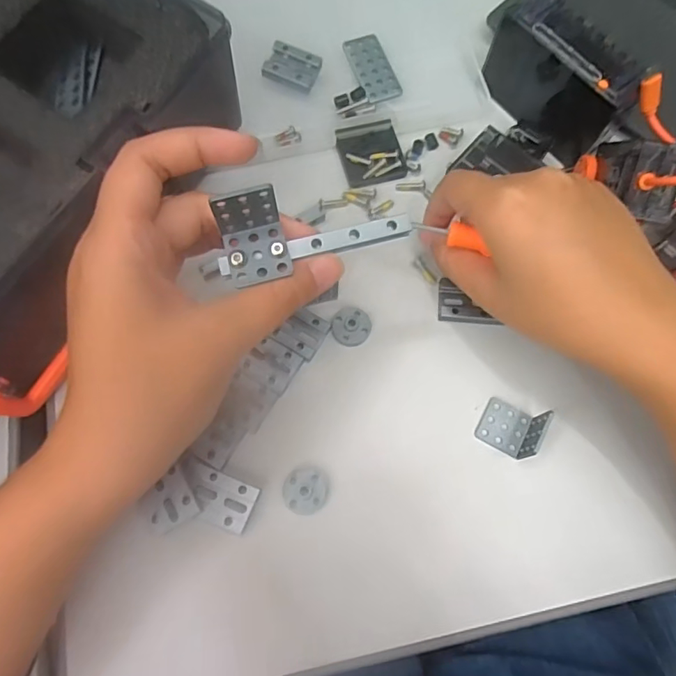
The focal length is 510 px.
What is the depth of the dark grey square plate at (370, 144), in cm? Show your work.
Endpoints: (340, 160), (400, 147)
Real size: about 3.8 cm
Size in the image = sqrt((400 - 340)^2 + (160 - 147)^2) = 61 px
Depth = focal length * real size / size in the image = 510 * 3.8 / 61 = 31.8 cm
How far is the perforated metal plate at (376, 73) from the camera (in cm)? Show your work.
Endpoints: (356, 38), (387, 100)
Real size: about 4.5 cm
Size in the image = sqrt((387 - 356)^2 + (100 - 38)^2) = 69 px
Depth = focal length * real size / size in the image = 510 * 4.5 / 69 = 33.3 cm
